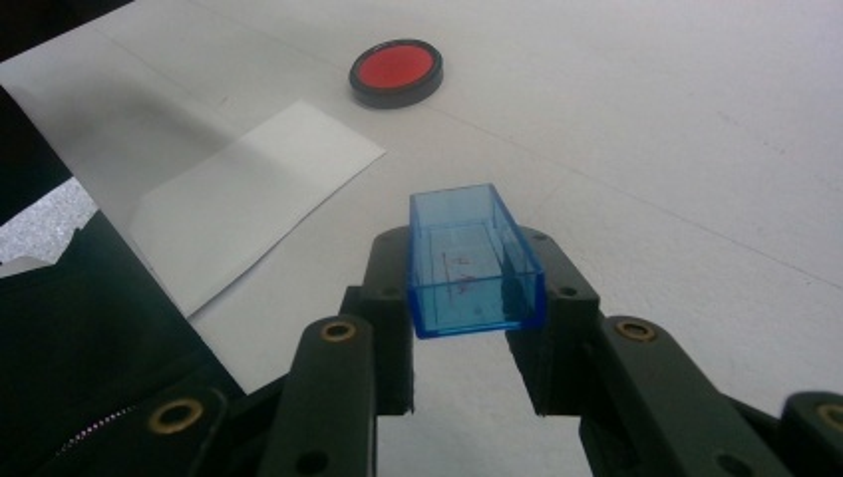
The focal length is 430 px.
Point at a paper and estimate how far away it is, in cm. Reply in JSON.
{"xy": [215, 217], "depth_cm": 26.5}
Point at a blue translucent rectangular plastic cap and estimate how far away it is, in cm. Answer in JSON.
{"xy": [476, 281], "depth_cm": 7.8}
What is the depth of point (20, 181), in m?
1.088
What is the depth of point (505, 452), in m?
0.164
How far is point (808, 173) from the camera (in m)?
0.217
